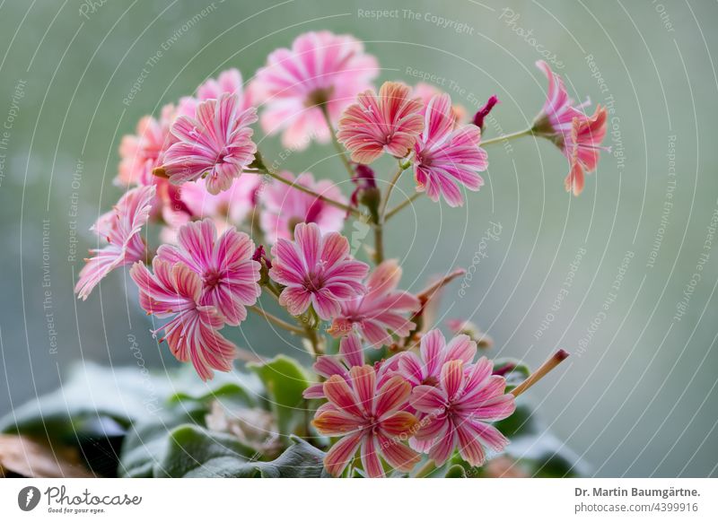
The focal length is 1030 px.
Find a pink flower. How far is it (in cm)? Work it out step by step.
Location: (311, 84)
Edge pixels: (264, 128), (359, 41)
Size in pixels = sqrt((359 - 264)**2 + (128 - 41)**2) = 129 px
Real size ~ 3.7 cm
Depth = focal length * real size / size in pixels = 1030 * 3.7 / 129 = 29.5 cm
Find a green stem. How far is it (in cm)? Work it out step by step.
Location: (310, 192)
Edge pixels: (254, 172), (361, 214)
Size in pixels = sqrt((361 - 254)**2 + (214 - 172)**2) = 115 px
Real size ~ 3.1 cm
Depth = focal length * real size / size in pixels = 1030 * 3.1 / 115 = 27.8 cm
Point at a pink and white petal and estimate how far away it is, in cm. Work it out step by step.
Location: (336, 422)
Edge pixels: (312, 421), (361, 424)
Size in pixels = sqrt((361 - 312)**2 + (424 - 421)**2) = 49 px
Real size ~ 1.2 cm
Depth = focal length * real size / size in pixels = 1030 * 1.2 / 49 = 25.2 cm
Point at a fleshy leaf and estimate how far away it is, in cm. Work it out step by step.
Location: (232, 458)
Edge pixels: (165, 453), (321, 464)
Size in pixels = sqrt((321 - 165)**2 + (464 - 453)**2) = 156 px
Real size ~ 4.5 cm
Depth = focal length * real size / size in pixels = 1030 * 4.5 / 156 = 29.7 cm
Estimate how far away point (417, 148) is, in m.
0.26
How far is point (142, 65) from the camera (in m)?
0.39
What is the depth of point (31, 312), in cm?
38.6
